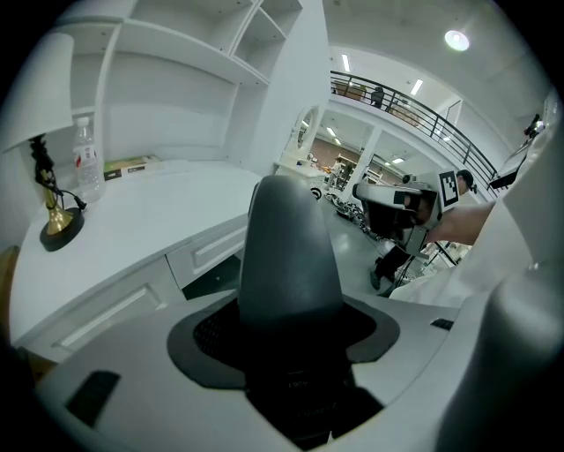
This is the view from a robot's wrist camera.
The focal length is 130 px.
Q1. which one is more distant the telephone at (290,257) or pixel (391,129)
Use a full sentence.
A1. Looking at the telephone at (290,257) and pixel (391,129), the one further back is pixel (391,129).

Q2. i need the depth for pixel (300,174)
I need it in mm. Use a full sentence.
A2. The range from the camera to pixel (300,174) is 1349 millimeters.

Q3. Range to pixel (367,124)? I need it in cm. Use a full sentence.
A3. The range from the camera to pixel (367,124) is 298.0 centimeters.

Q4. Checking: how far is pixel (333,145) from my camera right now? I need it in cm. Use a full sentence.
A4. Pixel (333,145) lies at roughly 458.8 centimeters from the camera.

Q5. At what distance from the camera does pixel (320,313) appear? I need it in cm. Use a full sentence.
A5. Pixel (320,313) has a depth from the camera of 7.8 centimeters.

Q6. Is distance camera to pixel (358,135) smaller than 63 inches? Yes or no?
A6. No.

